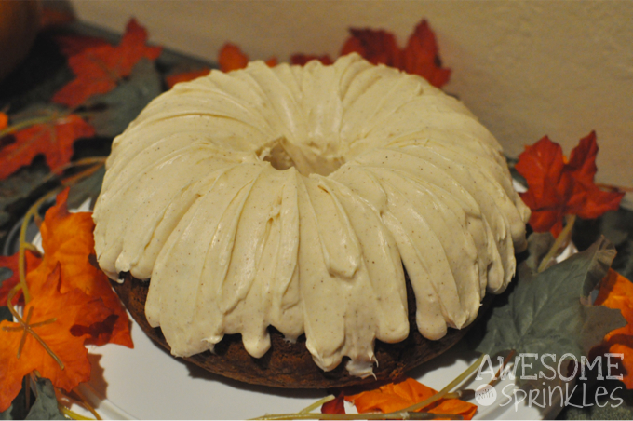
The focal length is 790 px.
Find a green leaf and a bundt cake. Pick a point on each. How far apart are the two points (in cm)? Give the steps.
Green leaf: at (555, 310), depth ≈ 45.5 cm
Bundt cake: at (309, 210), depth ≈ 43.9 cm
Gap in the image plane ≈ 15.3 cm
Depth gap = 45.5 - 43.9 = 1.6 cm
Straight-line distance = √(gap in the image plane² + depth gap²) = √(15.3² + 1.6²) = 15.4 cm
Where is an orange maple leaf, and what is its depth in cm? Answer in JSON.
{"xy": [78, 268], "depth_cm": 49.7}
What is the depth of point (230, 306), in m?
0.424
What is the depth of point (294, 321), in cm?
42.7
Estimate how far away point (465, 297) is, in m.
0.448
